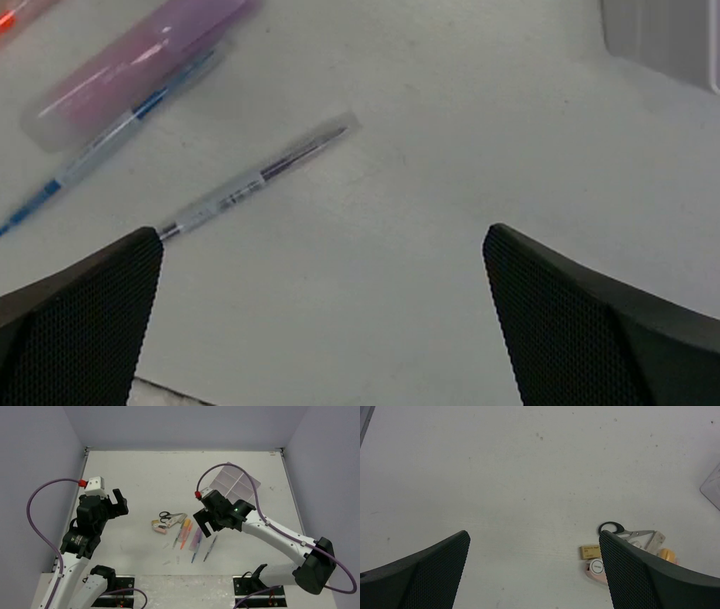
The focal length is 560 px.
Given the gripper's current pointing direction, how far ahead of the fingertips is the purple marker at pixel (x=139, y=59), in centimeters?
9.9 centimetres.
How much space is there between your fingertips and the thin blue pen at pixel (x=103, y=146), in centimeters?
14.7 centimetres.
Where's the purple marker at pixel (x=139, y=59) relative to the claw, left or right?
Left.
